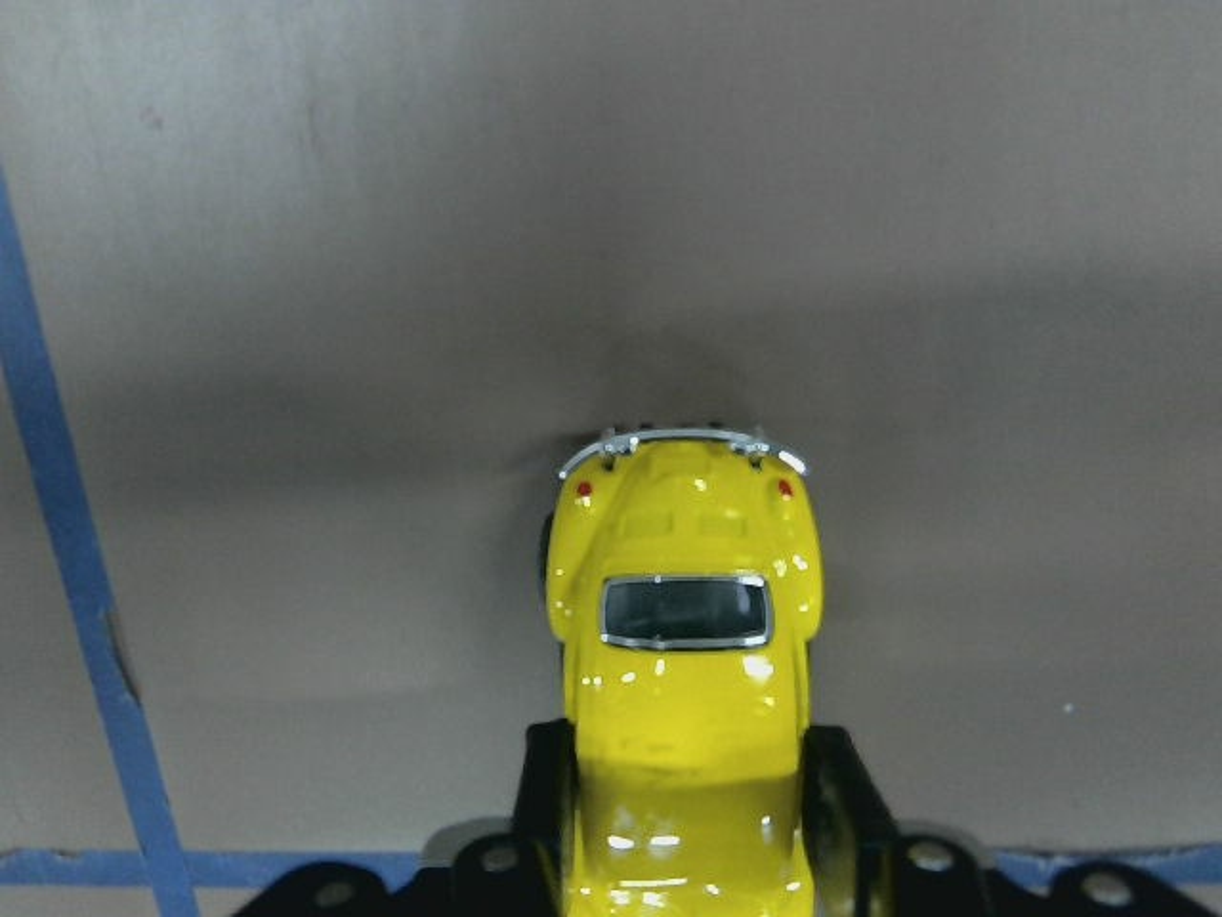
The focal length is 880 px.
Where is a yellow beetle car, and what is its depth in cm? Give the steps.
Position in the image: (680, 549)
Edge pixels: (564, 673), (807, 670)
Size in the image = sqrt((807 - 564)^2 + (673 - 670)^2) = 243 px
Real size ≈ 3.9 cm
Distance from the camera = focal length * real size / size in the image = 880 * 3.9 / 243 = 14.1 cm
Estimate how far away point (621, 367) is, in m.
0.16
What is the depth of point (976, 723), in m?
0.17
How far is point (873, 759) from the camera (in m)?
0.18
